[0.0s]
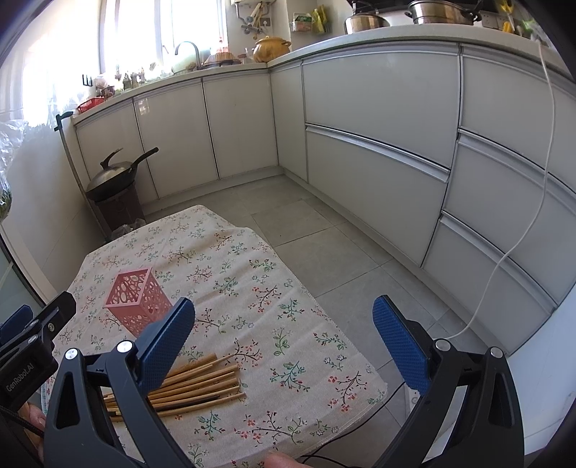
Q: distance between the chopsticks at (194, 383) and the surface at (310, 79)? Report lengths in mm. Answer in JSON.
{"answer_mm": 1053}

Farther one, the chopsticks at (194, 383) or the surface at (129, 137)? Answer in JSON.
{"answer": "surface at (129, 137)"}

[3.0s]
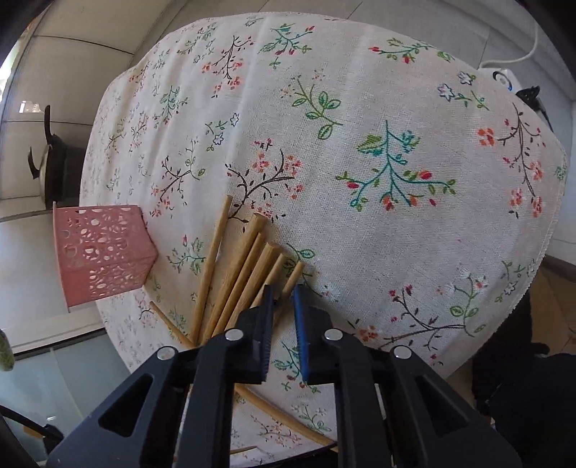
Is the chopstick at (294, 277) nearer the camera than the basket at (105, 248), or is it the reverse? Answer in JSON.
{"answer": "chopstick"}

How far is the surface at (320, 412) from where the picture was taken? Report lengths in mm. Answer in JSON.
{"answer_mm": 122}

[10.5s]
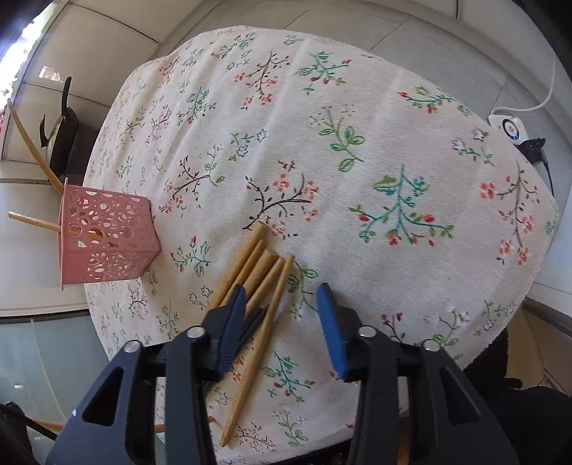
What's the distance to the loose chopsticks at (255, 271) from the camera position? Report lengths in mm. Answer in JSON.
{"answer_mm": 139}

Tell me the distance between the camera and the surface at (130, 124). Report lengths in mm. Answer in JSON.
{"answer_mm": 240}

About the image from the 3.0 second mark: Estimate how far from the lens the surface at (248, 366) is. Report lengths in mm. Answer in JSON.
{"answer_mm": 68}

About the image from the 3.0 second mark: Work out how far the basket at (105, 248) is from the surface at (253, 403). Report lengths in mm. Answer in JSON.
{"answer_mm": 183}

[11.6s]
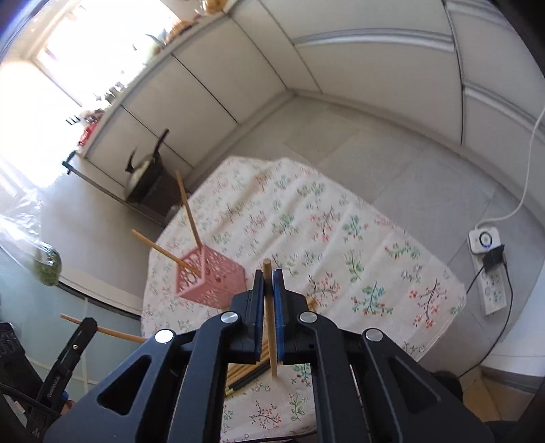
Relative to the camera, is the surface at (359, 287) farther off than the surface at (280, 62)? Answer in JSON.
{"answer": false}

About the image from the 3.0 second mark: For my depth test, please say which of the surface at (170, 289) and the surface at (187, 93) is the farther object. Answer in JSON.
{"answer": "surface at (170, 289)"}

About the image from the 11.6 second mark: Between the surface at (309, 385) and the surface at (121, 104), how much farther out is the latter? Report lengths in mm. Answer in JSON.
{"answer_mm": 603}

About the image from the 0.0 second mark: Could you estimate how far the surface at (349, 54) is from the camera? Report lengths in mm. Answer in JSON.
{"answer_mm": 522}

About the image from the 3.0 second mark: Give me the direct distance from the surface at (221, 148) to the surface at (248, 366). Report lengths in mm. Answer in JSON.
{"answer_mm": 129}

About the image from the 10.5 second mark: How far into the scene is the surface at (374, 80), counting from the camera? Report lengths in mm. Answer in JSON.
{"answer_mm": 106}

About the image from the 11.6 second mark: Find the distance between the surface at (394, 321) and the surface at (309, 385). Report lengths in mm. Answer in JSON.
{"answer_mm": 138}

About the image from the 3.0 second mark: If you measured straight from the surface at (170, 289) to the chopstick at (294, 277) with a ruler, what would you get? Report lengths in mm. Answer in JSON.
{"answer_mm": 132}

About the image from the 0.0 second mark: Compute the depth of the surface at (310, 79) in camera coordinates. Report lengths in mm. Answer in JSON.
{"answer_mm": 769}

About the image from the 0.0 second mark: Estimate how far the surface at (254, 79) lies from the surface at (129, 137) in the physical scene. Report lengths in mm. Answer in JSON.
{"answer_mm": 789}

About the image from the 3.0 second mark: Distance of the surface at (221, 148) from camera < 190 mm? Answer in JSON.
{"answer": true}

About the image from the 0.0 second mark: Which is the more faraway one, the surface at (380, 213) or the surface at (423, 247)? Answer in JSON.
{"answer": "surface at (380, 213)"}

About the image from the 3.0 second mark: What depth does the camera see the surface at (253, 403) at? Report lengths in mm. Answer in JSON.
{"answer_mm": 148}

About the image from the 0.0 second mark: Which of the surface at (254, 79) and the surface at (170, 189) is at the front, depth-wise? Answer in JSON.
{"answer": "surface at (254, 79)"}

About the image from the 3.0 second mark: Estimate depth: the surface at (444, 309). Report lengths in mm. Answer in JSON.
{"answer_mm": 83}

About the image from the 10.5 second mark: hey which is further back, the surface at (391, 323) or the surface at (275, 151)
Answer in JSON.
{"answer": "surface at (275, 151)"}

